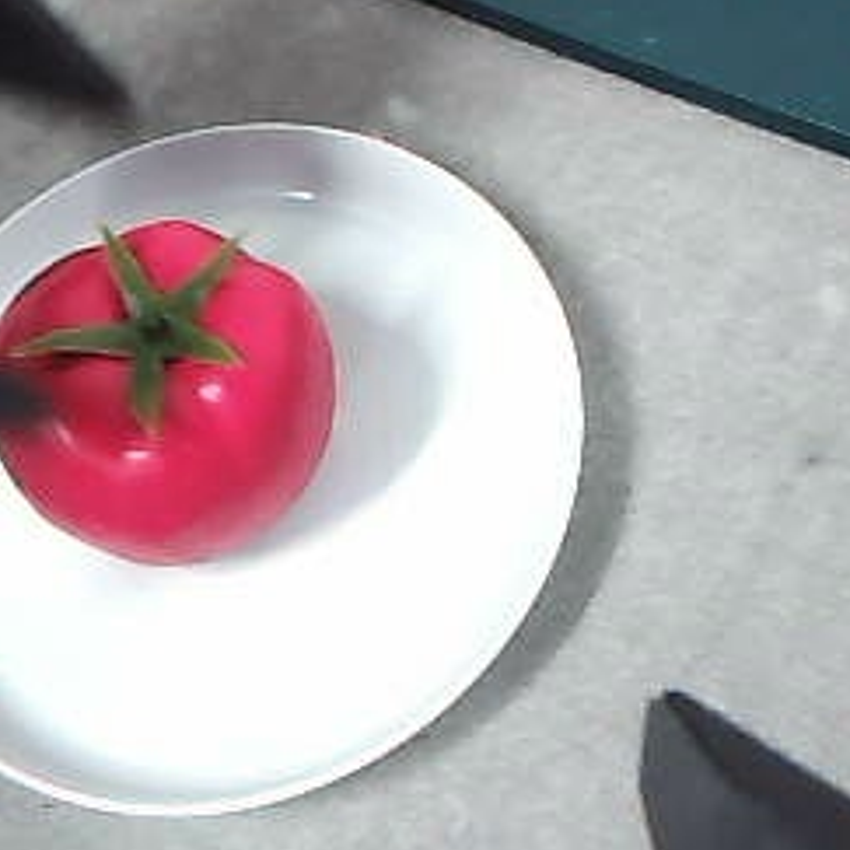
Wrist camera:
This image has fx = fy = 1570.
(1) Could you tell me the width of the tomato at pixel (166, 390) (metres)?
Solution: 0.079 metres
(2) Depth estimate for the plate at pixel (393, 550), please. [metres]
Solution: 0.372 metres
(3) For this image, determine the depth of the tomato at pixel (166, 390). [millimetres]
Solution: 334 millimetres
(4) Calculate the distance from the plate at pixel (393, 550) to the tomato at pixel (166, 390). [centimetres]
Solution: 7.6 centimetres
